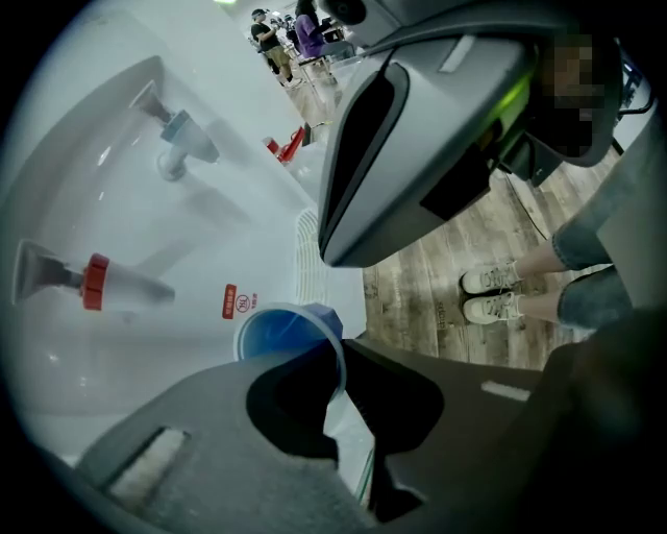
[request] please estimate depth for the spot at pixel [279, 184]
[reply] 21.8 cm
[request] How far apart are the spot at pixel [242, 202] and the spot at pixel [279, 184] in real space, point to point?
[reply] 7.4 cm
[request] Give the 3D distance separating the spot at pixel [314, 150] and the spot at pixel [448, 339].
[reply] 79.8 cm
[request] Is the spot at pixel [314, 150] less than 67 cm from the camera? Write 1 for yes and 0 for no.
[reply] 1
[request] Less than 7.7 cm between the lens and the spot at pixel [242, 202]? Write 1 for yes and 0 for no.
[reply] 0
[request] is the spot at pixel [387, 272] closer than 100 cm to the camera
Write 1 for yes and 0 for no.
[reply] 1
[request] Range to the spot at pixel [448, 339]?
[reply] 50.1 cm
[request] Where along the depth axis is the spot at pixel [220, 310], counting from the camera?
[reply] 12.9 cm
